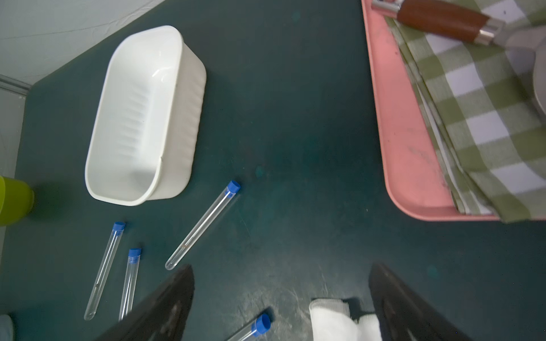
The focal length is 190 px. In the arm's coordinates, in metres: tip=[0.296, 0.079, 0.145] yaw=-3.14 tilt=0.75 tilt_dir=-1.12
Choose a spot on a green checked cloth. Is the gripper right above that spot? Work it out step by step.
Green checked cloth: pixel (473, 103)
Going straight down, the gripper lands at: (324, 237)
Offset right in the picture ~ 0.147 m
Offset up in the picture ~ 0.125 m
Picture right, in the arm's axes = (cos(yaw), sin(yaw)) = (cos(-3.14), sin(-3.14)) = (-1.000, -0.002)
Picture up, in the arm's axes = (-sin(yaw), cos(yaw)) = (0.002, -1.000)
Move = offset right * picture right + offset up * picture up = 0.147 * (-1.000, -0.002) + 0.125 * (0.002, -1.000) = (-0.147, -0.125) m
Goal = tip + move = (0.296, 0.079) + (-0.147, -0.125) = (0.149, -0.046) m
Distance to move = sqrt((-0.147)**2 + (-0.125)**2) = 0.193 m
Lined up (within 0.02 m)? 0.193 >= 0.02, so no
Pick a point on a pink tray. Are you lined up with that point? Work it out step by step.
Pink tray: pixel (407, 133)
Going straight down, the gripper lands at: (324, 237)
Offset right in the picture ~ 0.091 m
Offset up in the picture ~ 0.105 m
Picture right, in the arm's axes = (cos(yaw), sin(yaw)) = (cos(-3.14), sin(-3.14)) = (-1.000, -0.002)
Picture up, in the arm's axes = (-sin(yaw), cos(yaw)) = (0.002, -1.000)
Move = offset right * picture right + offset up * picture up = 0.091 * (-1.000, -0.002) + 0.105 * (0.002, -1.000) = (-0.091, -0.105) m
Goal = tip + move = (0.296, 0.079) + (-0.091, -0.105) = (0.205, -0.026) m
Distance to move = sqrt((-0.091)**2 + (-0.105)**2) = 0.139 m
Lined up (within 0.02 m)? 0.139 >= 0.02, so no
